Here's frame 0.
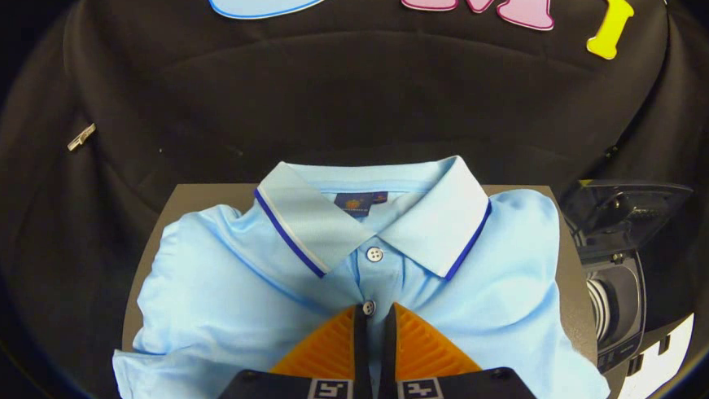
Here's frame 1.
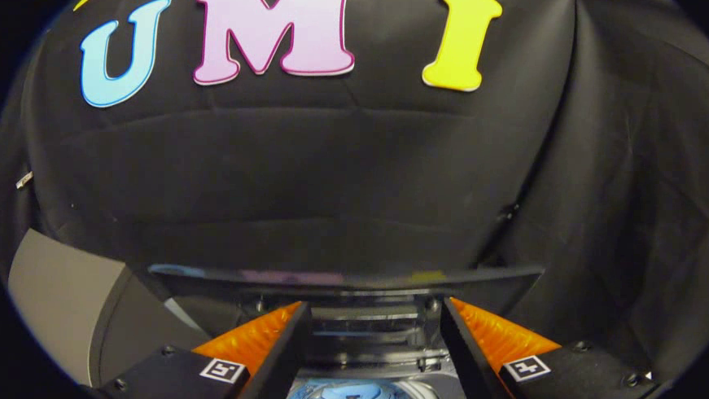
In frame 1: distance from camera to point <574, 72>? Roughly 41.6 centimeters.
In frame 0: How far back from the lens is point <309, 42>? Roughly 43.1 centimeters.
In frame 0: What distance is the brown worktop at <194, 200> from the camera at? Roughly 23.5 centimeters.
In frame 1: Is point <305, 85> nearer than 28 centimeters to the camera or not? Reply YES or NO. NO.
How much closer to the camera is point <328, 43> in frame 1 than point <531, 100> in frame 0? 11.5 centimeters.
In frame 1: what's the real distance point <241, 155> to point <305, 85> Roughly 24.2 centimeters.
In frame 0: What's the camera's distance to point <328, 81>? Roughly 52.3 centimeters.
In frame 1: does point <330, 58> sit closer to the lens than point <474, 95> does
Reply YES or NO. YES.
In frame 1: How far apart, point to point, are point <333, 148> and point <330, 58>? Roughly 23.7 centimeters.
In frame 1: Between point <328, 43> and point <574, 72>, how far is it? Roughly 62.9 centimeters.
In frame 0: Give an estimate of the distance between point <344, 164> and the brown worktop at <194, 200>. Roughly 54.9 centimeters.
